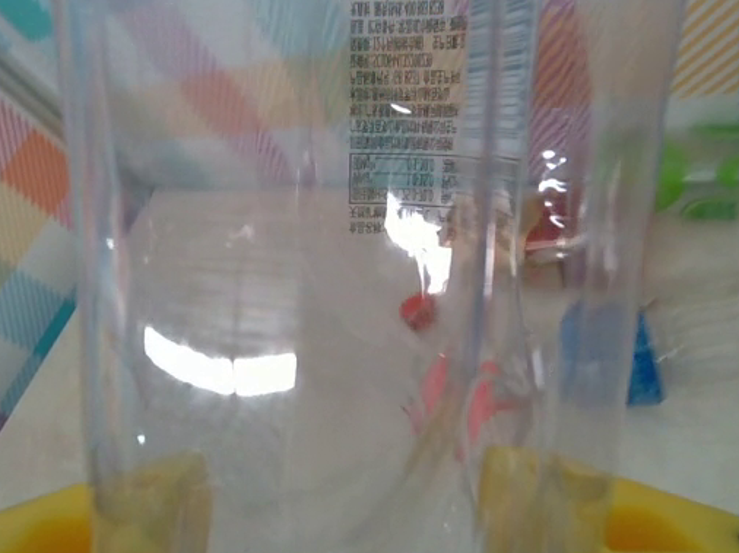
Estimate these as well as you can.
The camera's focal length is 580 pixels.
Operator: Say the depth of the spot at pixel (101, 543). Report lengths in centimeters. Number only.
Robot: 6.8
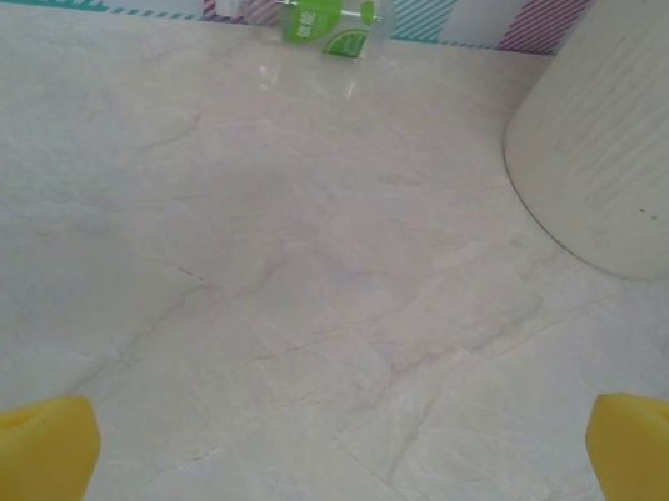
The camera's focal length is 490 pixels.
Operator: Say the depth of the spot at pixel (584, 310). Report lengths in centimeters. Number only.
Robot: 41.1
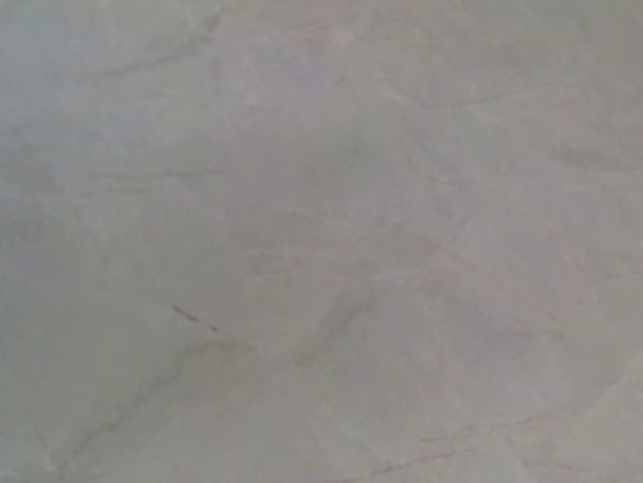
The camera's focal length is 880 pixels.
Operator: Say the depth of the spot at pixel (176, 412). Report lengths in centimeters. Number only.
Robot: 29.3
